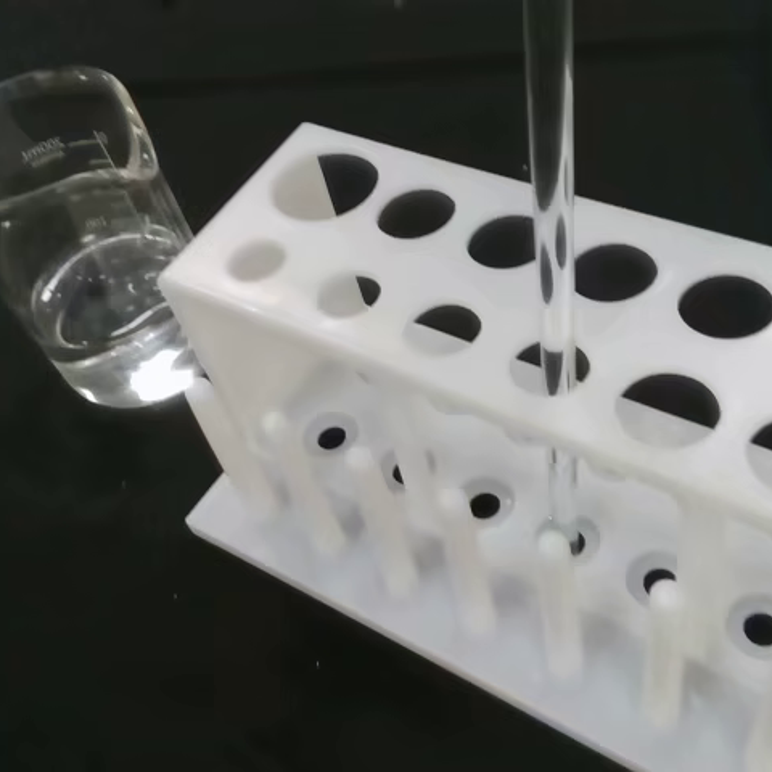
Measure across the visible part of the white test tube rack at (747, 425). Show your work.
Actual span ≈ 13.2 cm
Opposite edges: (501, 696), (630, 213)
Span in pixels = √((630 - 501)² + (696 - 213)²) = 500 px
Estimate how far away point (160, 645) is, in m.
0.295
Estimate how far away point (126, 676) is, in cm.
29.1
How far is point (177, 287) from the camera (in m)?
0.262
